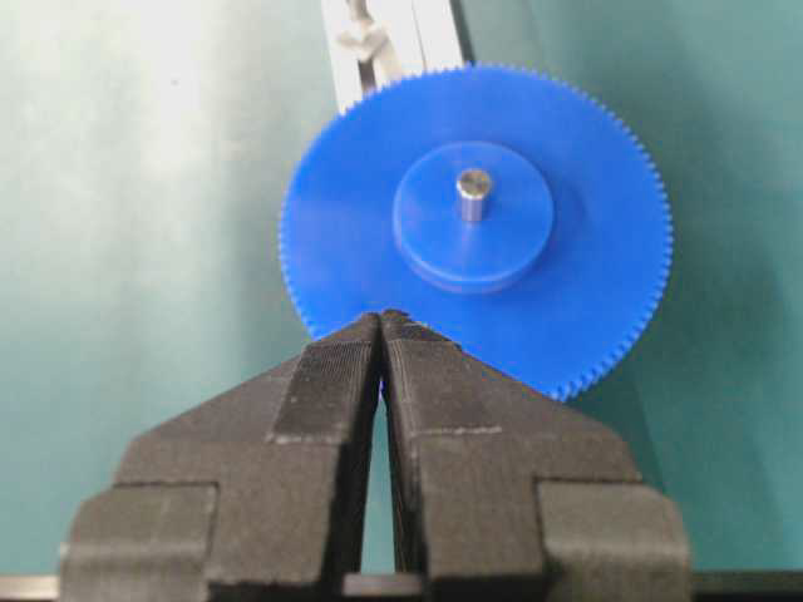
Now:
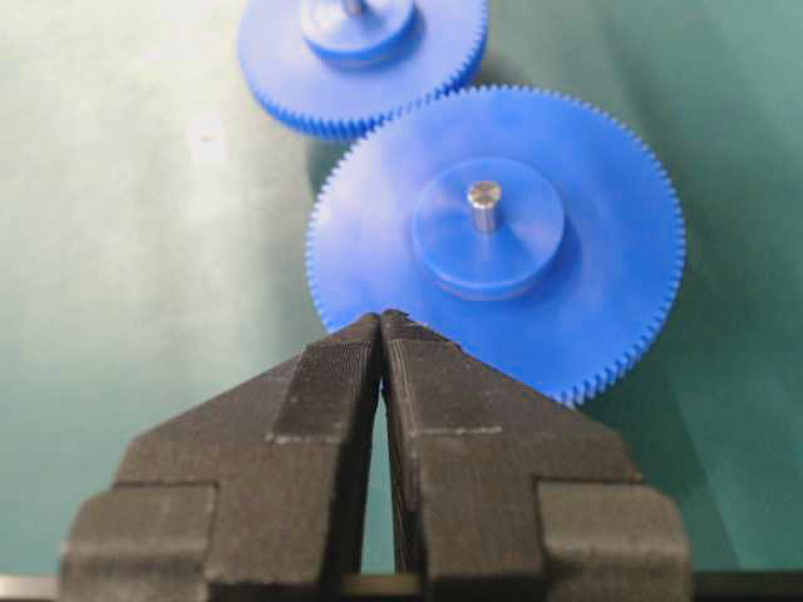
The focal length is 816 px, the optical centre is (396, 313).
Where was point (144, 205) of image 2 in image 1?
[105, 148]
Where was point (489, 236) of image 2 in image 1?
[475, 226]
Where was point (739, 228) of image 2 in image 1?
[721, 231]
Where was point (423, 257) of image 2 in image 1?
[404, 246]
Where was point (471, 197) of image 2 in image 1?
[459, 186]
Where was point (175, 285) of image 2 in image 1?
[134, 239]
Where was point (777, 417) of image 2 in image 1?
[741, 427]
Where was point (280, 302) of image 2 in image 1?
[246, 267]
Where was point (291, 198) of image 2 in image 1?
[264, 156]
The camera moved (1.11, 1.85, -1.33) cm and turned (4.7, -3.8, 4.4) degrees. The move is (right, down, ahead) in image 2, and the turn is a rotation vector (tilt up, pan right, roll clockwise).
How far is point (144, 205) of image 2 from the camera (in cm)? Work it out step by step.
In image 1: (105, 148)
Lens distortion: small
Corrected for the turn = (105, 148) rotated by (-4.7, 3.8, -4.4) degrees = (159, 239)
Shift in y = 239 - 205 = 34 px
Pixels from centre = 239 - 313 = -74 px
Depth = (focal length * move down - pixels from centre * move ahead) / shift = (816 * 1.85 - (-74) * (-1.33)) / 34 = (1509.6 - 98.42) / 34 = 1411.18 / 34 = 41.5 cm
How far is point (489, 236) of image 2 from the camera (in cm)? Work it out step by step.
In image 1: (475, 226)
Lens distortion: small
Corrected for the turn = (475, 226) rotated by (-4.7, 3.8, -4.4) degrees = (525, 285)
Shift in y = 285 - 236 = 49 px
Pixels from centre = 285 - 313 = -28 px
Depth = (focal length * move down - pixels from centre * move ahead) / shift = (816 * 1.85 - (-28) * (-1.33)) / 49 = (1509.6 - 37.24) / 49 = 1472.36 / 49 = 30.0 cm
